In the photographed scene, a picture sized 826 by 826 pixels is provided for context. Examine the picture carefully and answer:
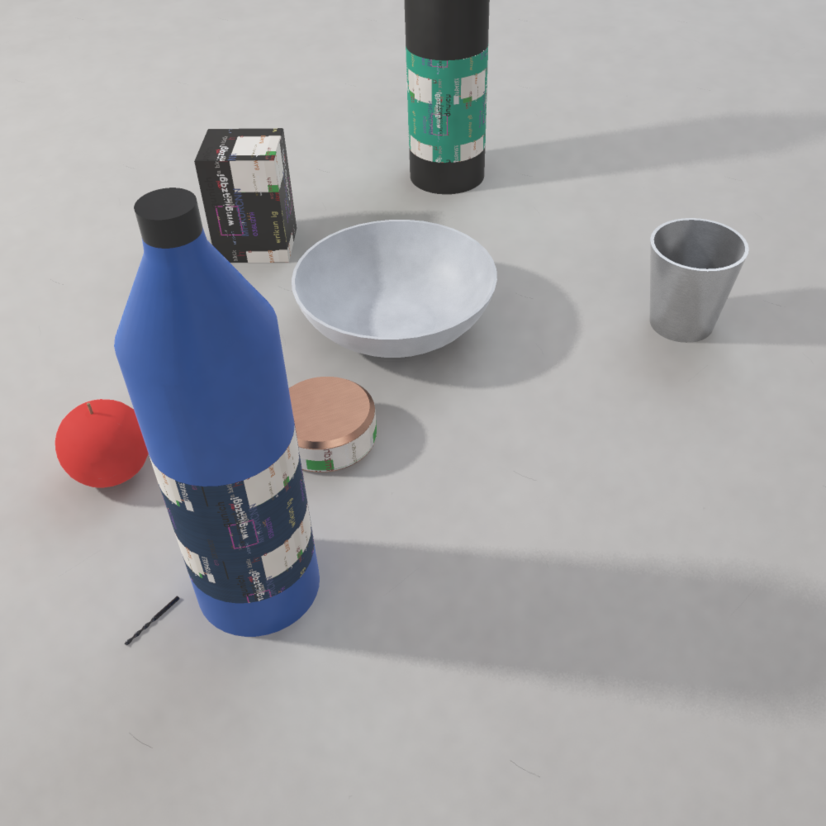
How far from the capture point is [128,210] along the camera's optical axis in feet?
3.385

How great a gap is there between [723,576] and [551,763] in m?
0.193

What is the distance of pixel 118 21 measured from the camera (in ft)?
4.778

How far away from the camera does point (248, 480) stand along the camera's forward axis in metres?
0.518

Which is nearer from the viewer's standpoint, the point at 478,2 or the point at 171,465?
the point at 171,465

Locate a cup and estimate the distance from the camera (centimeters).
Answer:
(688, 289), 78.5 centimeters

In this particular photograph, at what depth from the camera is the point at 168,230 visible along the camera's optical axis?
43.1 cm

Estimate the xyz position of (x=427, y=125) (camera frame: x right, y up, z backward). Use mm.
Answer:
(16, 313, -986)

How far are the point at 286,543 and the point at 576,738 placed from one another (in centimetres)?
21.8

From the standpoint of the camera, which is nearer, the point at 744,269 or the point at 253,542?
the point at 253,542

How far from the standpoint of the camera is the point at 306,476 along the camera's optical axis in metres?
0.727

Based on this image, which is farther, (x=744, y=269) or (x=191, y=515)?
(x=744, y=269)

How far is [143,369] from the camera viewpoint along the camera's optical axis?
46.3 cm

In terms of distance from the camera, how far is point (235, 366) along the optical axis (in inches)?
18.31

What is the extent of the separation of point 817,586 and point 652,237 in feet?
1.089

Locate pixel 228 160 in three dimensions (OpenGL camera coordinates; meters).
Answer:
(-0.177, 0.242, -0.867)

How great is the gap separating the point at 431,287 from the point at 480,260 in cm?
6.1

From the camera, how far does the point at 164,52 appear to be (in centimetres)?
135.9
